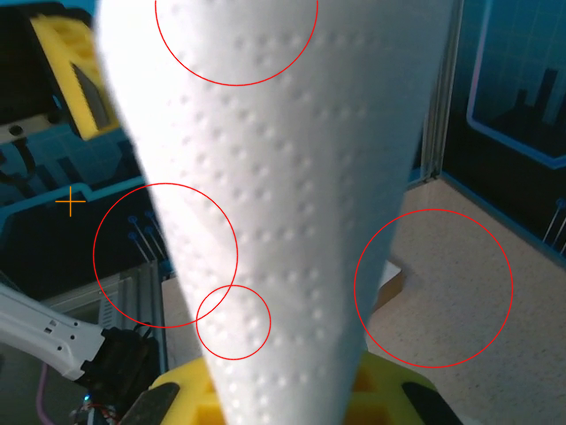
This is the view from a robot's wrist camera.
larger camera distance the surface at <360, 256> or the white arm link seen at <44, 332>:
The white arm link seen at <44, 332>
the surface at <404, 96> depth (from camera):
50 millimeters
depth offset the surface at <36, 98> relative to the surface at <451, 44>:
-528 millimeters
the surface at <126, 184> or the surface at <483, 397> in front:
The surface at <483, 397>
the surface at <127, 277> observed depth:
781 millimeters
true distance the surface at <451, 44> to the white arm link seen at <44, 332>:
872 millimeters
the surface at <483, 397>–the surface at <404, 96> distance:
566 millimeters
